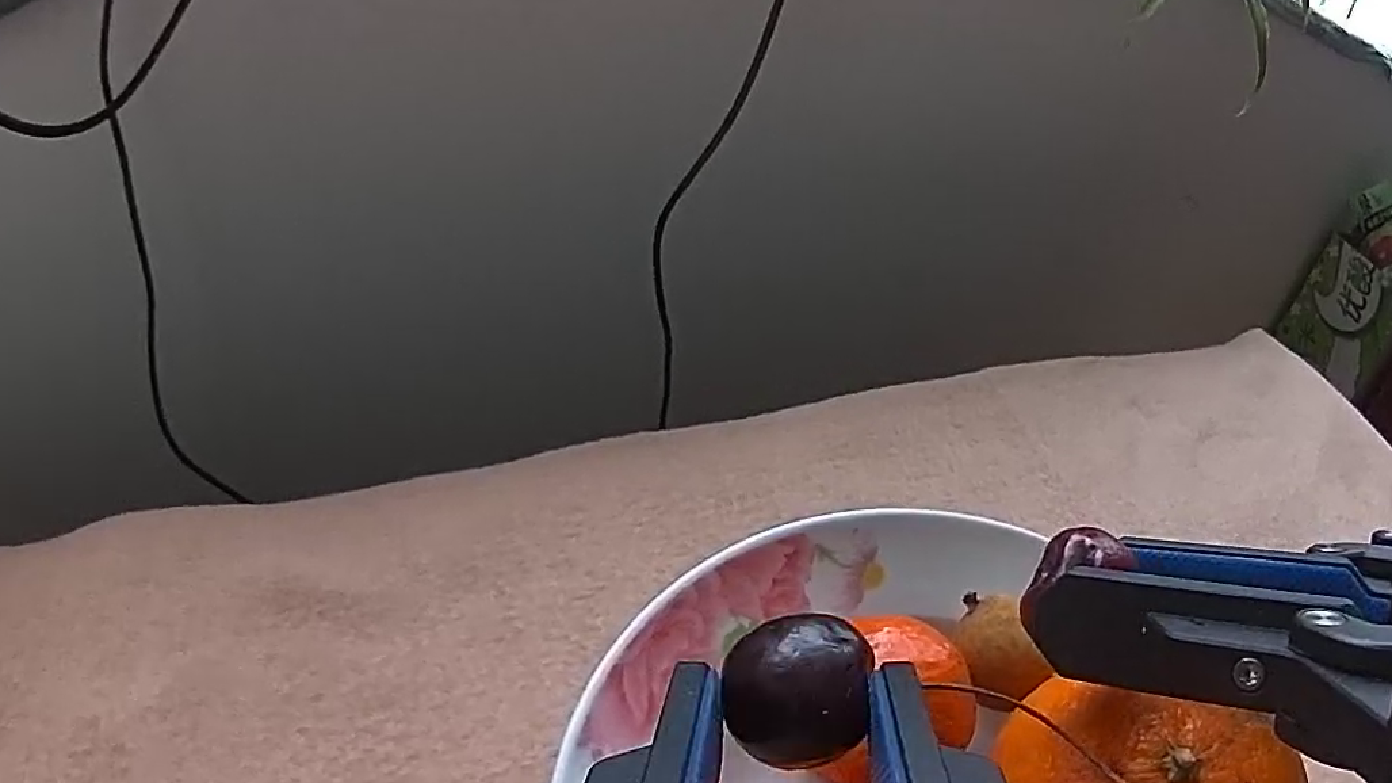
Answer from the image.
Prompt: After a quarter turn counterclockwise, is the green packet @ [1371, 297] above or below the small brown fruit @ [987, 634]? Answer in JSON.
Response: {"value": "above"}

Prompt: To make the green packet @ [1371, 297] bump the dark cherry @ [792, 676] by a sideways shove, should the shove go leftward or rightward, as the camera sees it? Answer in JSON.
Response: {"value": "leftward"}

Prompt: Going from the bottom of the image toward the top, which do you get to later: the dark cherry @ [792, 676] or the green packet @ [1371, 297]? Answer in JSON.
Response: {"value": "the green packet"}

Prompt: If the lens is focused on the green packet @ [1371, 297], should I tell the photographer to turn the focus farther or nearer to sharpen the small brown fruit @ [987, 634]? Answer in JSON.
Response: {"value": "nearer"}

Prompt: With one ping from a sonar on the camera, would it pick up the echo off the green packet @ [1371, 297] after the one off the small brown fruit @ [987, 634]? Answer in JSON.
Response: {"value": "yes"}

